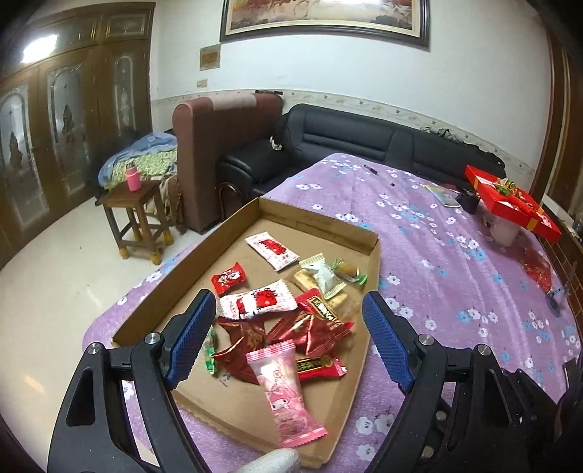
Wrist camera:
The pink packet located at (284, 393) is at a depth of 14.3cm.
Measured from the camera, the black sofa located at (364, 142) is 141.3cm away.
The z-distance from the camera to the shallow cardboard tray located at (321, 222) is 34.2cm.
From the look of it, the pen located at (372, 169) is 66.1cm from the camera.
Between the spot at (316, 165) and the spot at (327, 105), the one more in the foreground is the spot at (316, 165).
The distance between the lens and the spot at (283, 291) is 24.0cm.
The distance between the lens and the spot at (300, 116) is 153.1cm.
From the camera, the spot at (131, 156) is more distant than the spot at (336, 167) by 106.1cm.
